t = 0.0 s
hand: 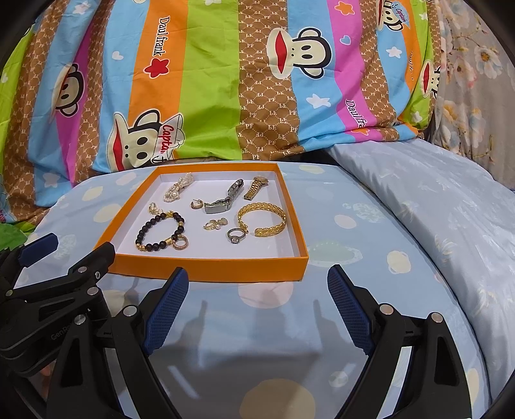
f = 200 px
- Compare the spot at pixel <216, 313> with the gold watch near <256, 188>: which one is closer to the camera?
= spot at pixel <216, 313>
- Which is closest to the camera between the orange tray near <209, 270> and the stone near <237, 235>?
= orange tray
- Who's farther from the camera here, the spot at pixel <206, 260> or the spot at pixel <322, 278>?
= spot at pixel <322, 278>
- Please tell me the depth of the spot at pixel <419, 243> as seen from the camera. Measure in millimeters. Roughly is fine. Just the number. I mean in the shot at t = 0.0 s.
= 205
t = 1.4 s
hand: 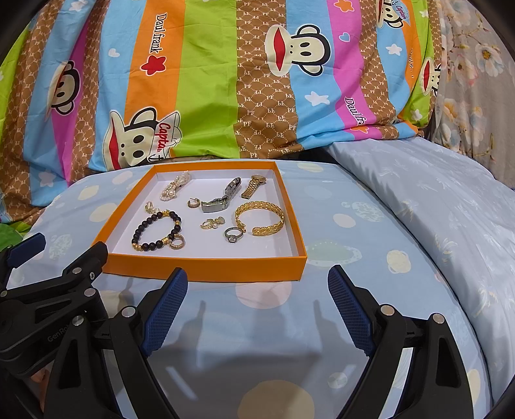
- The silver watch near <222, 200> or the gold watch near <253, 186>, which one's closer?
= silver watch
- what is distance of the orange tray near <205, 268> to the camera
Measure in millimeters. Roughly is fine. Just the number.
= 153
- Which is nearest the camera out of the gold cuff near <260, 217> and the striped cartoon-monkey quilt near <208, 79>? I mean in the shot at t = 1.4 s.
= gold cuff
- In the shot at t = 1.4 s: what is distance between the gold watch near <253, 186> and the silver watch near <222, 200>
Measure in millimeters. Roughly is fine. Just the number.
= 61
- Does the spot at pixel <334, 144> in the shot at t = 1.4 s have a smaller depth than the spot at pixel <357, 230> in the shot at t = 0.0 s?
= No
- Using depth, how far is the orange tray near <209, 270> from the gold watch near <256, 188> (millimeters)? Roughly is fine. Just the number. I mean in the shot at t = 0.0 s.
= 169
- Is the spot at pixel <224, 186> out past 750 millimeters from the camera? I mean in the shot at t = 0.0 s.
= No
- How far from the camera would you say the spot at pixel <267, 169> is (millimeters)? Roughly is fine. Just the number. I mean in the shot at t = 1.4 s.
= 324
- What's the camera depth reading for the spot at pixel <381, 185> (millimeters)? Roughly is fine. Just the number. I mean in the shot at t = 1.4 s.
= 278
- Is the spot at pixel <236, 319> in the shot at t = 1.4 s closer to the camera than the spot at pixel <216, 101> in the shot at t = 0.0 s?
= Yes
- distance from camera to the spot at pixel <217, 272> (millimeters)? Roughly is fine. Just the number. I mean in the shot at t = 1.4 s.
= 158
